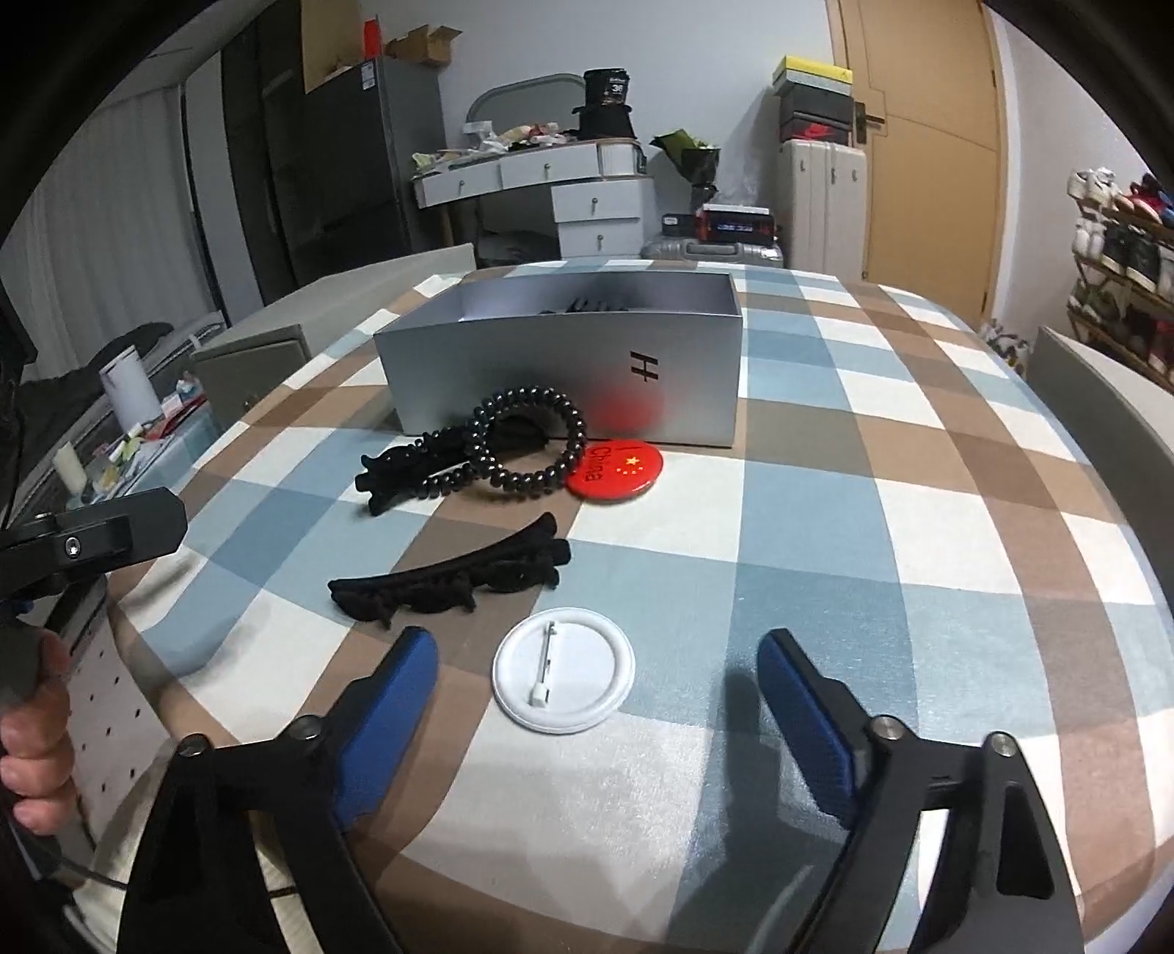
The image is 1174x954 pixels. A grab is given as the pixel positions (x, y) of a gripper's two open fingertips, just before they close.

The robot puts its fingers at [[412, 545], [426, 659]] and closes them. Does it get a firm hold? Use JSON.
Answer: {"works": true}

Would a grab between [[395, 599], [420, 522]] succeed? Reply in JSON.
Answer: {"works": false, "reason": "finger_hits_object"}

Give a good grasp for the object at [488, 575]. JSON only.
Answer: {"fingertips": [[467, 534], [510, 638]]}

